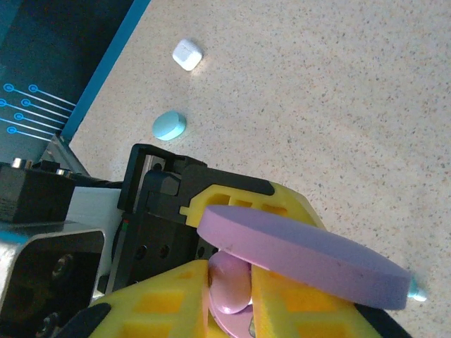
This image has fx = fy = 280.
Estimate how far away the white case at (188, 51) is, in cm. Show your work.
Real size ~ 4.4 cm
Endpoints: (179, 64), (195, 44)
Apparent size = sqrt((195 - 179)**2 + (64 - 44)**2) = 26 px
Depth = focal length * real size / apparent size = 280 * 4.4 / 26 = 47.4 cm
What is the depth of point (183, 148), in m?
0.460
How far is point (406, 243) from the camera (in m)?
0.282
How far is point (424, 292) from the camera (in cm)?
26.8
